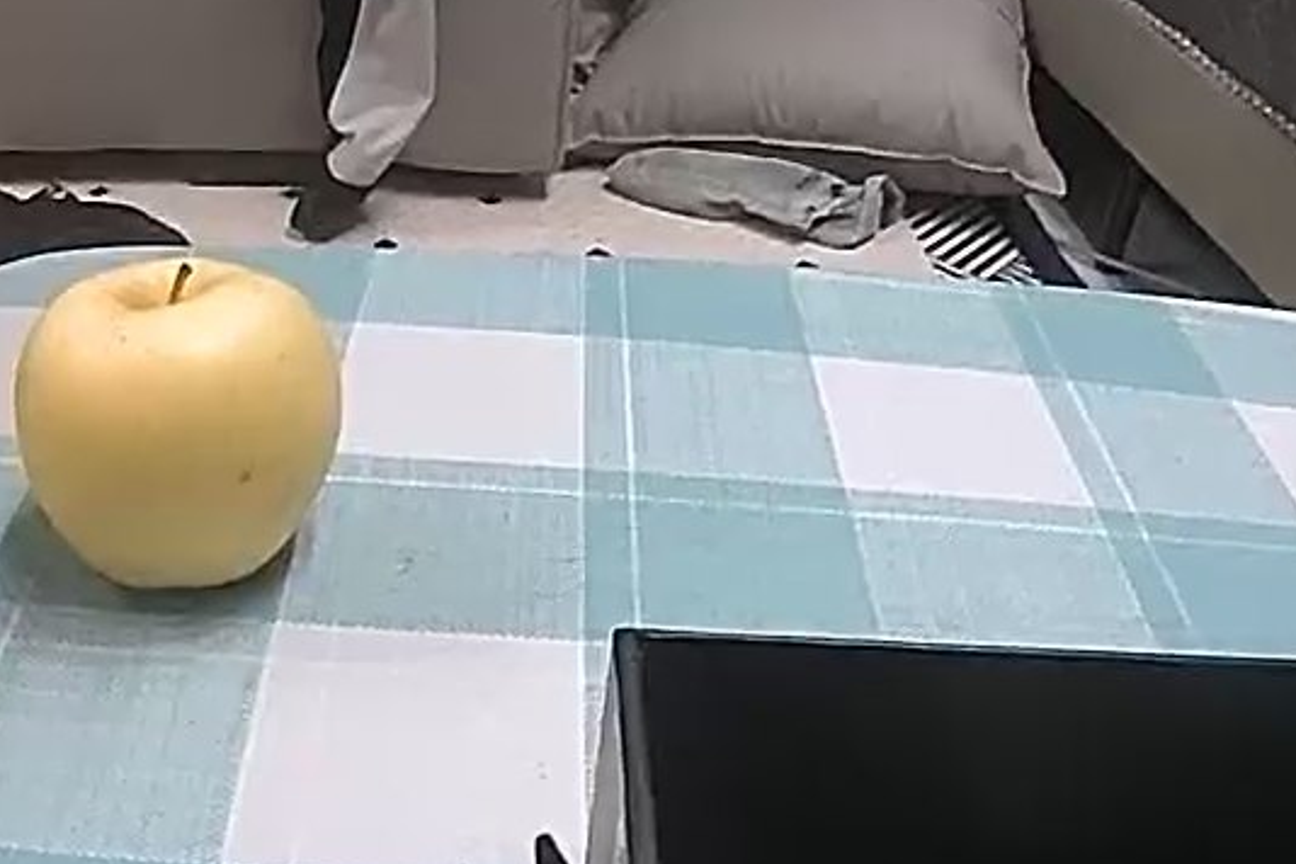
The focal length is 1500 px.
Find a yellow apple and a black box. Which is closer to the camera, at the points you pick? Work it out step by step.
Yellow apple: at (171, 387), depth ≈ 29.7 cm
Black box: at (899, 845), depth ≈ 26.5 cm
Comparison: 26.5 < 29.7
Answer: black box
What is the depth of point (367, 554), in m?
0.360
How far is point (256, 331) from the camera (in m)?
0.309
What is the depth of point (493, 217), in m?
1.354
